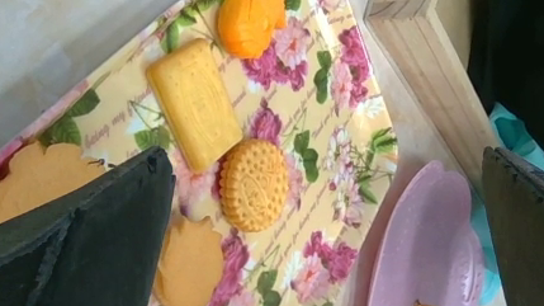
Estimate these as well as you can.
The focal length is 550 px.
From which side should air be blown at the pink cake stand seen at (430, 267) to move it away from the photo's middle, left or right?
left
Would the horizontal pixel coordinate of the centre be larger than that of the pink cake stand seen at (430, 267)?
no
